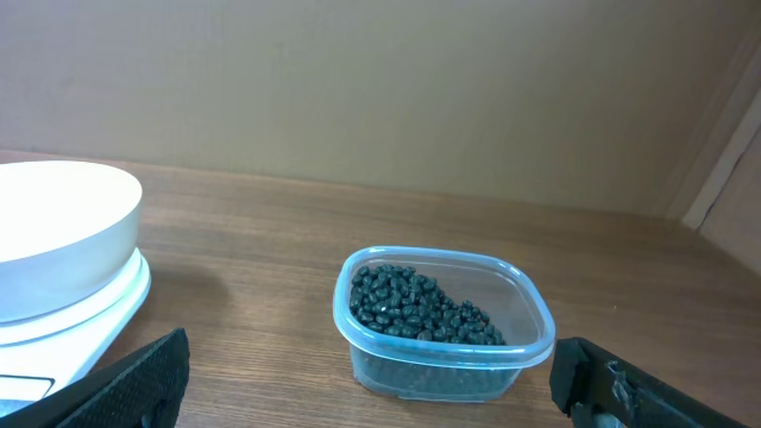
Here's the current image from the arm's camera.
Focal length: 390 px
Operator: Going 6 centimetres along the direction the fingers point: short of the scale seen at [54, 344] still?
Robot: yes
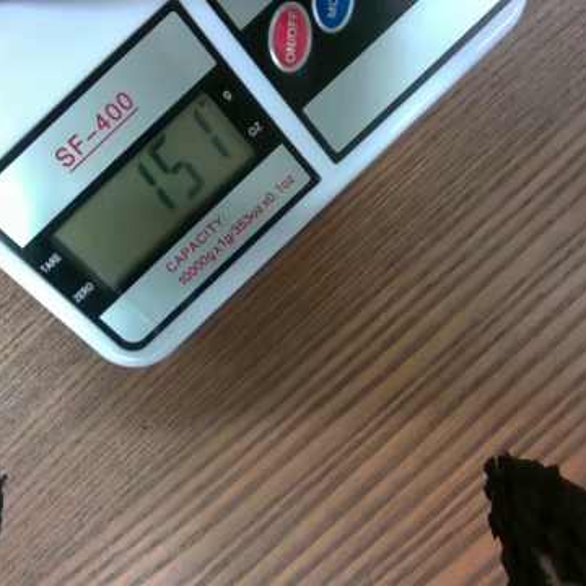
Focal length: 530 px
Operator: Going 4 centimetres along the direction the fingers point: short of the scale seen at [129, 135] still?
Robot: yes
